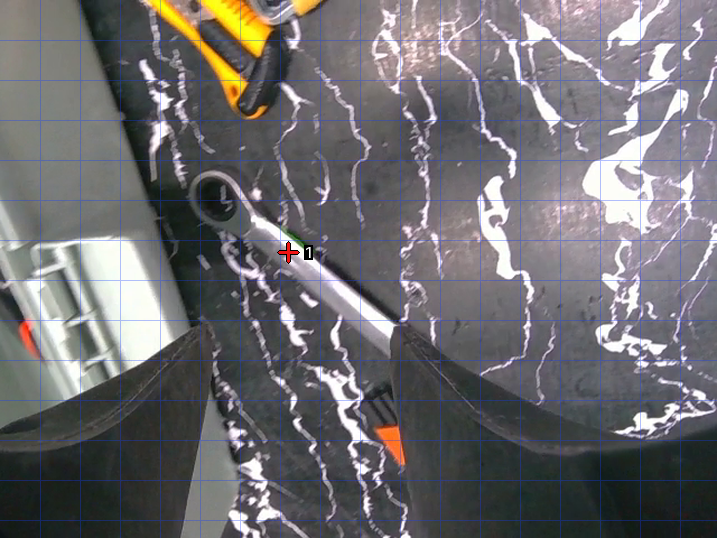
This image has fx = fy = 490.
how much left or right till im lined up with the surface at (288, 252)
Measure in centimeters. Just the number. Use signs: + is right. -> -0.6
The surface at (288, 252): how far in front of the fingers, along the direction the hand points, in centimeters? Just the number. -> 10.2
